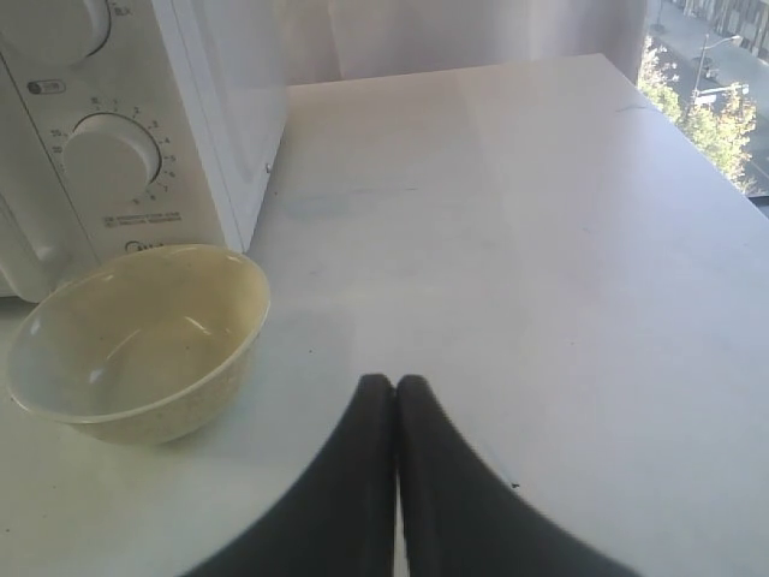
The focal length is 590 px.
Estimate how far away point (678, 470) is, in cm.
27.9
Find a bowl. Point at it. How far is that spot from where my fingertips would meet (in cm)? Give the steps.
Where the fingertips would meet: pixel (391, 429), depth ≈ 12.0 cm
Bowl: pixel (135, 354), depth ≈ 35.5 cm
Ahead = object depth − fingertip depth = 35.5 − 12.0 = 23.5 cm
Right of the fingertips ≈ -14.9 cm
Down from the fingertips ≈ 2.0 cm
Distance = √(ahead² + right² + down²) = √(23.5² + (-14.9)² + 2.0²) = 27.9 cm
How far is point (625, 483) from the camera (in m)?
0.275
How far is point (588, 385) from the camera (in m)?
0.323
